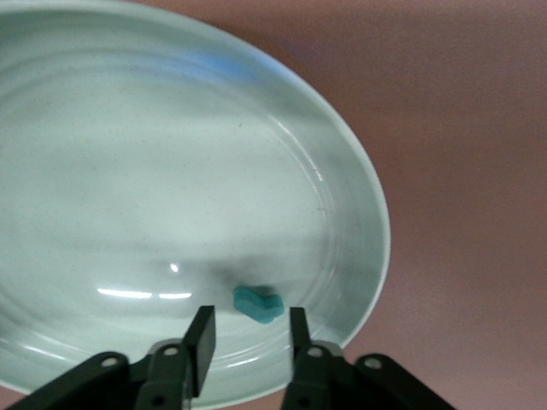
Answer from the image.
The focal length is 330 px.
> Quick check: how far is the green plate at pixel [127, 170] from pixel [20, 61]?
46 millimetres
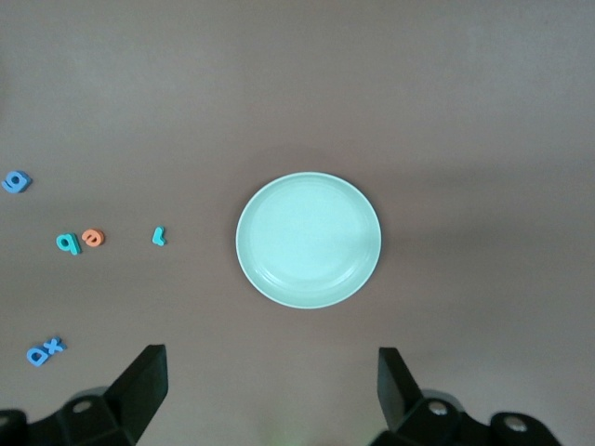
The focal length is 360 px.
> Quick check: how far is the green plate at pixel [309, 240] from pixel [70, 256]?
353 millimetres
